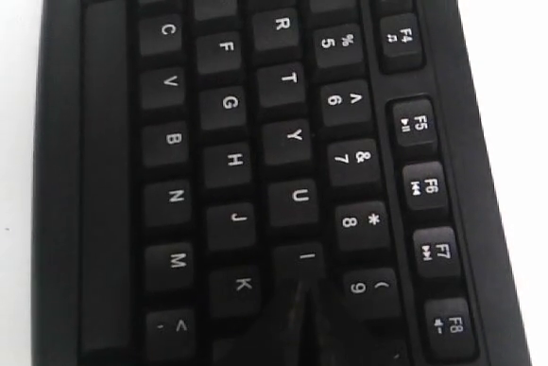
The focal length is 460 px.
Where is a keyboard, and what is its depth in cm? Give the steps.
Location: (233, 147)
Endpoints: (34, 227), (501, 226)
Size in pixels = sqrt((501 - 34)^2 + (227 - 226)^2) = 467 px
Physical size: about 14.3 cm
Depth = focal length * physical size / size in pixels = 460 * 14.3 / 467 = 14.1 cm
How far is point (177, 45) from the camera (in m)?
0.152
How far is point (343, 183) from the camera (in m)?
0.135
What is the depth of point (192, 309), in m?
0.133
